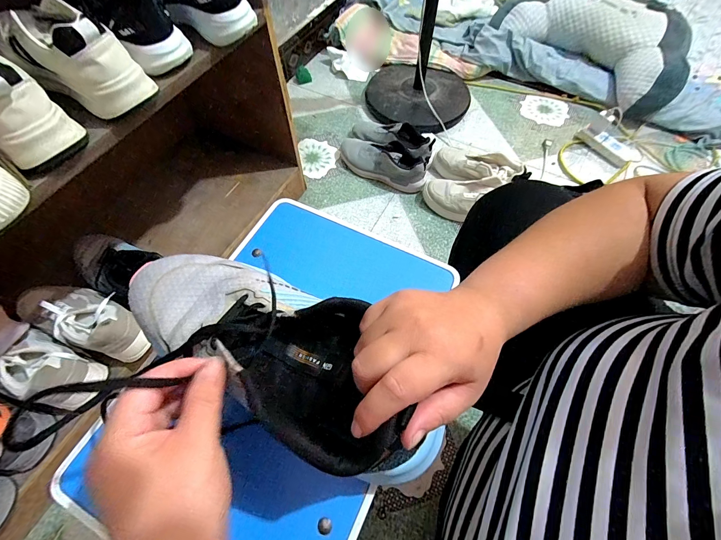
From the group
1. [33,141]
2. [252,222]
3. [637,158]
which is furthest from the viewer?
[637,158]

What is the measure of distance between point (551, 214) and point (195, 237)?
2.427ft

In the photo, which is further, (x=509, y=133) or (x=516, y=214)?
(x=509, y=133)

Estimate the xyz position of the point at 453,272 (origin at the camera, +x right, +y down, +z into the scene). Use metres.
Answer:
(0.102, 0.003, 0.352)

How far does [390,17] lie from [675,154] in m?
1.154

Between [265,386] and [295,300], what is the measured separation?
0.243 ft

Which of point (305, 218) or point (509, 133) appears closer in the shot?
point (305, 218)

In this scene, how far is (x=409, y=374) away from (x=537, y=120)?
1246 mm

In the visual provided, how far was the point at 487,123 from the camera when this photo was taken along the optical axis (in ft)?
3.683

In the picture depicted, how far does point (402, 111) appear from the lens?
1.110 m

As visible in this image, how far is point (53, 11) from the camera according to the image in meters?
0.391

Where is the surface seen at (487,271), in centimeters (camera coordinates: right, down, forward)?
(10.1, 0.1, 25.6)

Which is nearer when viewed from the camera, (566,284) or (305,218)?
(566,284)

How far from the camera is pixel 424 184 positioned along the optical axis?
960 millimetres

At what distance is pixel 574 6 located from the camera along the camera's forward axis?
1089mm

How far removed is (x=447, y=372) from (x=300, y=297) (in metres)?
0.145

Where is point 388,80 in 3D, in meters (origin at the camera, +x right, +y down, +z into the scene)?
(0.105, -0.702, 1.192)

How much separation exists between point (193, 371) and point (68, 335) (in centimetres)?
54.5

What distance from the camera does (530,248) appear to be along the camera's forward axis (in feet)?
0.876

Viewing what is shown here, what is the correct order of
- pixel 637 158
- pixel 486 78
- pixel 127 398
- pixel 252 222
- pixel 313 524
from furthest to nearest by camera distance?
pixel 486 78
pixel 637 158
pixel 252 222
pixel 313 524
pixel 127 398

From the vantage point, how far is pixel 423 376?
0.574ft

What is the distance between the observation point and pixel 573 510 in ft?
0.625

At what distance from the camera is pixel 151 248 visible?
74.4cm
